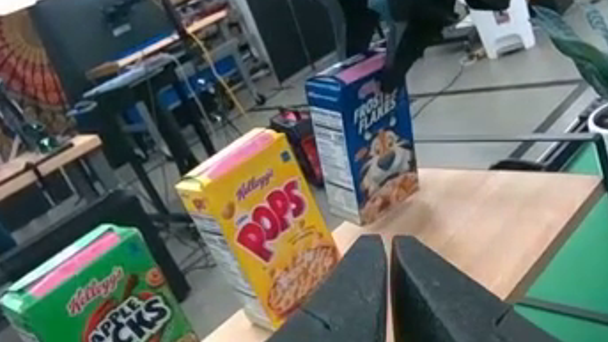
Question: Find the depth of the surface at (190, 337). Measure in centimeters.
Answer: That's 36.8 centimeters.

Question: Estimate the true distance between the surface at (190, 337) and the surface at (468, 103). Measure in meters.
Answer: Somewhere around 3.523 meters.

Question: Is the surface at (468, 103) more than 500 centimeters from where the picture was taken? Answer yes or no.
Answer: no

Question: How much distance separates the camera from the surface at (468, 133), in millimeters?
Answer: I'd say 3229 millimeters.

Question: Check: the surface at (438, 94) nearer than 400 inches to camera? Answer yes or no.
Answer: yes

